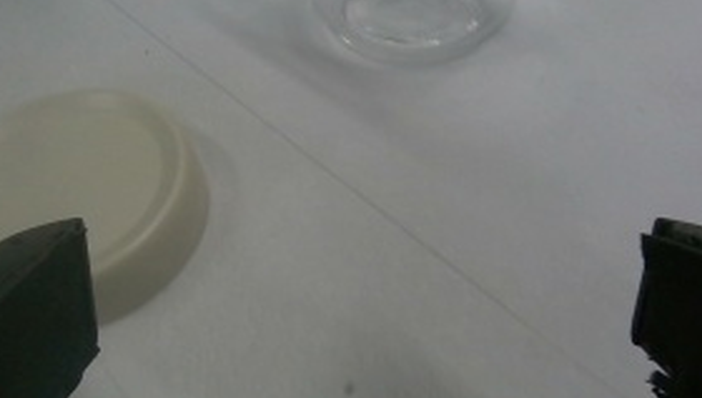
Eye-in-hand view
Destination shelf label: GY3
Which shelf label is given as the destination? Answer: The destination shelf label is GY3.
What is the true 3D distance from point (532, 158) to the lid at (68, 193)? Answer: Looks like 15.2 centimetres.
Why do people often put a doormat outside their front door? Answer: It lets people wipe dirt and water off their shoes before coming inside.
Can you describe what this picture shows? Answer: A cream-coloured, lid-like disc and the base of a clear, glass-like object rest on a pale surface with a thin line across it, with two dark gripper fingers at the edges.
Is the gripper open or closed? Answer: It is open.
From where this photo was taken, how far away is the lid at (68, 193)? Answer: Somewhere near 16.0 centimetres.
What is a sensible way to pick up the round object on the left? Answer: Hold it by its outer rim on opposite sides and lift it gently.
